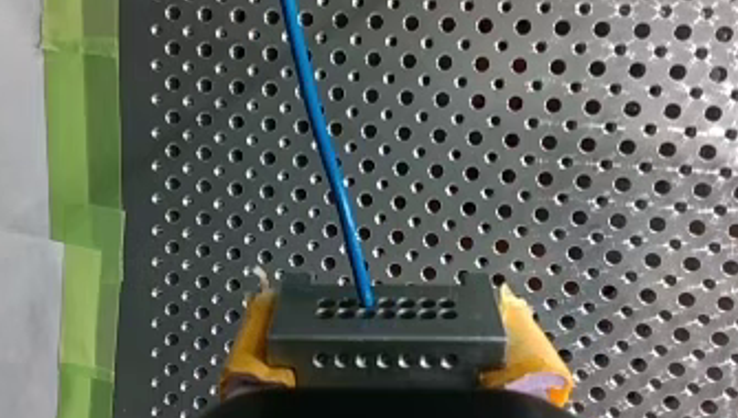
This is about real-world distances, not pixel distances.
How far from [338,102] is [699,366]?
25.0 centimetres

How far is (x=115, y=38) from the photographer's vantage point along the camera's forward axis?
40.1cm

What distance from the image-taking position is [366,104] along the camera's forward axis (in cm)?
37.8

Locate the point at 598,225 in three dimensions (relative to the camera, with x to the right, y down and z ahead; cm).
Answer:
(12.6, 0.9, 36.4)

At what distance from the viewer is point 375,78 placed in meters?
0.38

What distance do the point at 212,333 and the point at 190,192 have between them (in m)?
0.09

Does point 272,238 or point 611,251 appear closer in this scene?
point 611,251

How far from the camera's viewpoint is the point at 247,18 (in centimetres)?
38.4

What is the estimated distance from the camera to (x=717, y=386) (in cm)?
36.4

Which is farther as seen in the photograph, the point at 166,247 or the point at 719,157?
the point at 166,247

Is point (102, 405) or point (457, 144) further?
point (102, 405)

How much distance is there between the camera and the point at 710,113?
0.35m

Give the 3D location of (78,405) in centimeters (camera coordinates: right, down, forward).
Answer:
(-19.4, 13.2, 44.5)

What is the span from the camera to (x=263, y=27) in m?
0.38

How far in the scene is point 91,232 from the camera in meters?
0.42

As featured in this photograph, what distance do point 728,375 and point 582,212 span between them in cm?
12.0

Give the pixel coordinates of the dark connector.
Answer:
[386, 326]

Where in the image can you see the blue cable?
[320,139]

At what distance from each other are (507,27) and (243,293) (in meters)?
0.22
